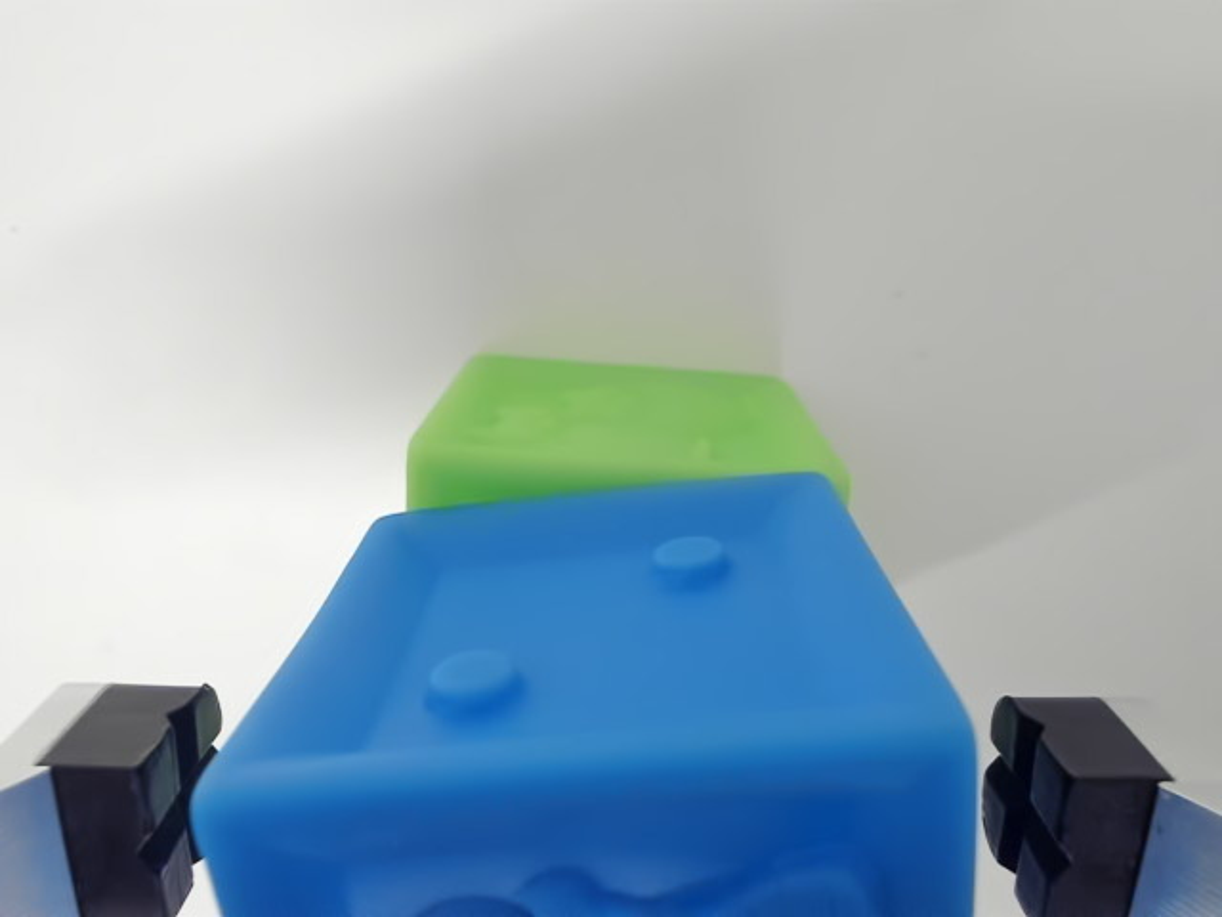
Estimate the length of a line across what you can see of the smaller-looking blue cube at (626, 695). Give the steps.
Actual size ≈ 5.4 cm
Edge pixels: (262, 695), (953, 695)
Size in pixels = 953 - 262 = 691 px
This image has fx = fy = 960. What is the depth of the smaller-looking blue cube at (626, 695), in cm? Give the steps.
Depth = focal length * actual size / size in pixels = 960 * 5.4 / 691 = 7.5 cm
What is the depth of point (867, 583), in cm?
8.9
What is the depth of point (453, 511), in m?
0.112
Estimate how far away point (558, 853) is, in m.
0.071
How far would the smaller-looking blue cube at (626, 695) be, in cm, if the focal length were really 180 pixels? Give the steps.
Depth = focal length * actual size / size in pixels = 180 * 5.4 / 691 = 1.4 cm
